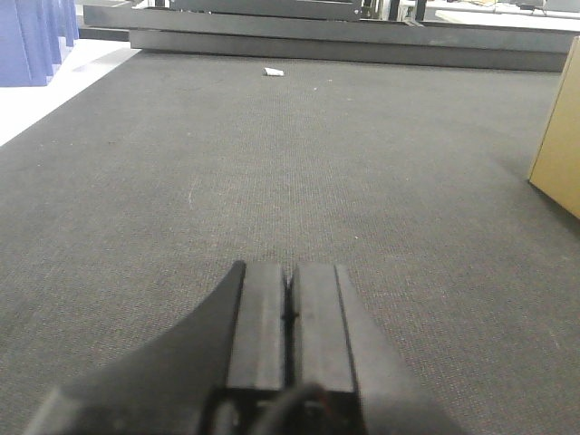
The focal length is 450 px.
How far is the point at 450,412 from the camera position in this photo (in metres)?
0.238

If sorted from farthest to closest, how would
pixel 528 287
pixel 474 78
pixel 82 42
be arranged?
pixel 82 42 > pixel 474 78 > pixel 528 287

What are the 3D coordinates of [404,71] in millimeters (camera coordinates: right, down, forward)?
(276, -281, 997)

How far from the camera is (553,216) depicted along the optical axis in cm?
41.5

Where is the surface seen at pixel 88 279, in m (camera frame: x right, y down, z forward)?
(-0.128, 0.055, 0.302)

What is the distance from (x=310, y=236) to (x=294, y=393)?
28.7 cm

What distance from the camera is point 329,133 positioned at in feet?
1.944

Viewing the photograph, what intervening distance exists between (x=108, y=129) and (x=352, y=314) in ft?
1.754

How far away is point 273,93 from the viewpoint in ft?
2.485

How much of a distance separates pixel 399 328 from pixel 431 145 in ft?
1.154

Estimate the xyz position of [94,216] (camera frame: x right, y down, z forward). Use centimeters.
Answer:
(-15.4, 1.5, 37.6)

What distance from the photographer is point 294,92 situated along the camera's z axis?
77.2 cm

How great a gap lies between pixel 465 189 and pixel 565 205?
0.088m

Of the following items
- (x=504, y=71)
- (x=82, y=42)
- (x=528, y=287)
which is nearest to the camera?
(x=528, y=287)

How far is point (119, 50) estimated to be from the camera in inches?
43.91

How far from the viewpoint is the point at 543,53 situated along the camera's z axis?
1053 mm

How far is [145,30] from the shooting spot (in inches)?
40.39

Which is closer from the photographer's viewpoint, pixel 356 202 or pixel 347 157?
pixel 356 202

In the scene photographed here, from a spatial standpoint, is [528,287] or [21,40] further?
[21,40]

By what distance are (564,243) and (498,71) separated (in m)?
0.799

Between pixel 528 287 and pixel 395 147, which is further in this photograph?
pixel 395 147

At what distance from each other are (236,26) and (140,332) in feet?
2.923

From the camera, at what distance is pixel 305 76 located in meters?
0.896
